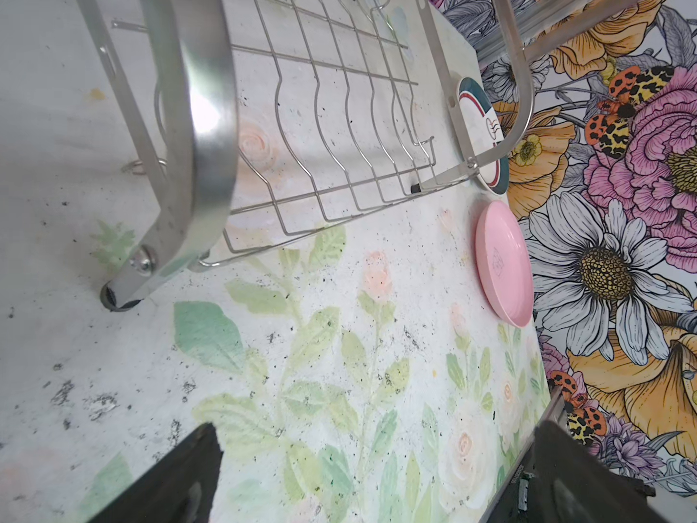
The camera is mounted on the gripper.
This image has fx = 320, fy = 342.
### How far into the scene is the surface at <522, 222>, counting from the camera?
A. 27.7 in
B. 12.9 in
A. 27.7 in

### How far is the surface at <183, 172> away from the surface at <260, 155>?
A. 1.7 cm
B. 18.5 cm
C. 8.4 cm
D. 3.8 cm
B. 18.5 cm

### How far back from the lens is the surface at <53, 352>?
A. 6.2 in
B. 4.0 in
A. 6.2 in

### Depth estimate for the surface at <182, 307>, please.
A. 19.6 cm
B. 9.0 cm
A. 19.6 cm

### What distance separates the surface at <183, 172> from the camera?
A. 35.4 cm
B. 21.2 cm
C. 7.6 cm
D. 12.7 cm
C. 7.6 cm

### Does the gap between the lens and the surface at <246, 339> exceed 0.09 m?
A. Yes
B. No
A. Yes

